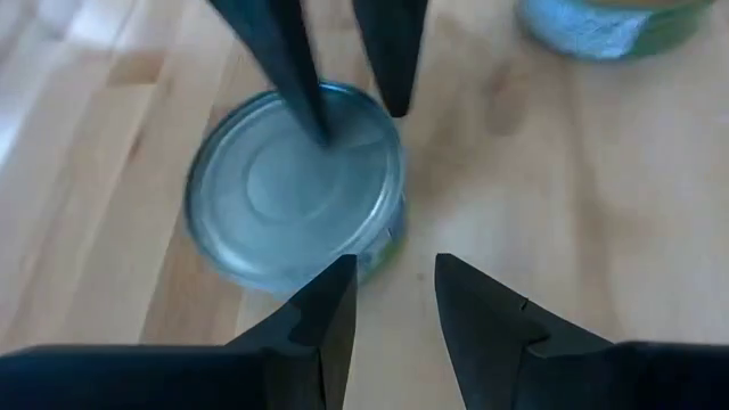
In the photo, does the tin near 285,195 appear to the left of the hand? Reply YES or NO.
YES
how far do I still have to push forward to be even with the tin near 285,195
Approx. 35 mm.
